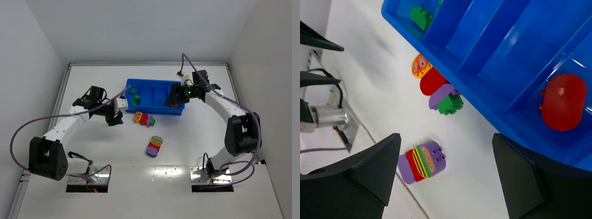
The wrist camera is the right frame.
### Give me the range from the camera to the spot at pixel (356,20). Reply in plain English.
The spot at pixel (356,20) sits about 48.7 centimetres away.

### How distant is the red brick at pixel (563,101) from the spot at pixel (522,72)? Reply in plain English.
Roughly 7.4 centimetres in a straight line.

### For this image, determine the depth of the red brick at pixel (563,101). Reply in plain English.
Its depth is about 18.7 centimetres.

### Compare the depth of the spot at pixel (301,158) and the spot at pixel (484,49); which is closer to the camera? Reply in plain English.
It looks like the spot at pixel (484,49) is nearer.

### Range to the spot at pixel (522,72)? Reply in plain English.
24.4 centimetres, roughly.

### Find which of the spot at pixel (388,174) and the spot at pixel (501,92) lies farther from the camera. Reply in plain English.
The spot at pixel (501,92) is farther.

